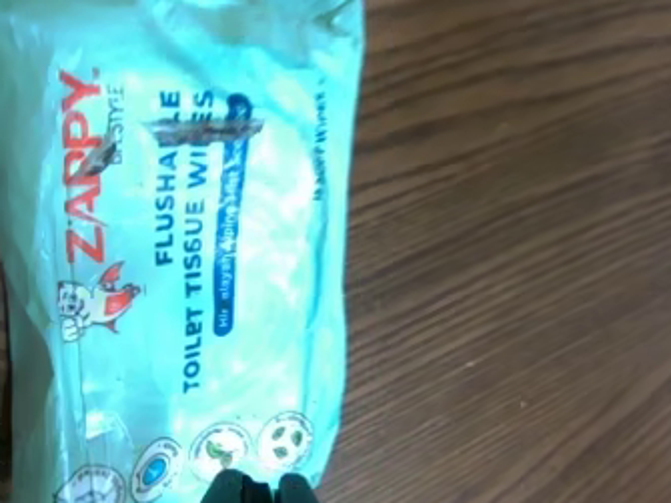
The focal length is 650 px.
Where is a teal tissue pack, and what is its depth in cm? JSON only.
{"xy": [159, 89], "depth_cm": 11.1}
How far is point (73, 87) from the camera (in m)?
0.106
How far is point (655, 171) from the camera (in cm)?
22.0
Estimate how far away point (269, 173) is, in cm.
12.6
